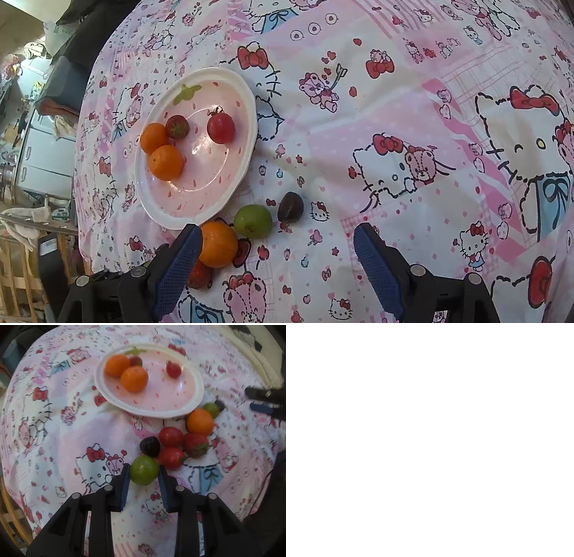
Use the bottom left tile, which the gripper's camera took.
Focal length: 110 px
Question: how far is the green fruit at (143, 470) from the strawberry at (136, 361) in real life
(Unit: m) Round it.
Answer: roughly 0.18m

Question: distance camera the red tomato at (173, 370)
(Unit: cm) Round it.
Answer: Around 18cm.

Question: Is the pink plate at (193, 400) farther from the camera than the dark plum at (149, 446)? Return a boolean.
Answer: True

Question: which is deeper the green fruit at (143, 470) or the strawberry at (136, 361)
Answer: The more distant is the strawberry.

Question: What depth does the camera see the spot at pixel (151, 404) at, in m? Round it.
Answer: The depth is 0.17m.

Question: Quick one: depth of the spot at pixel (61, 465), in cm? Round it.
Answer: Maybe 11cm.

